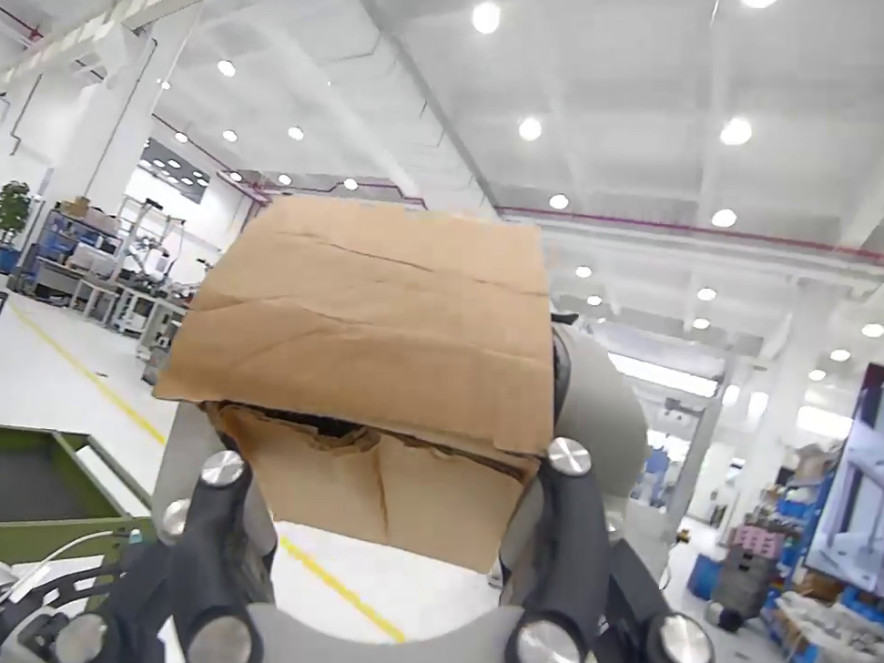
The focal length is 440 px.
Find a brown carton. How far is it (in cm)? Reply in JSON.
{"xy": [404, 329], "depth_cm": 9.0}
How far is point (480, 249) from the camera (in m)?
0.108
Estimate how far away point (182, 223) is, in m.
6.292
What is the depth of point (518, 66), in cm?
376.5
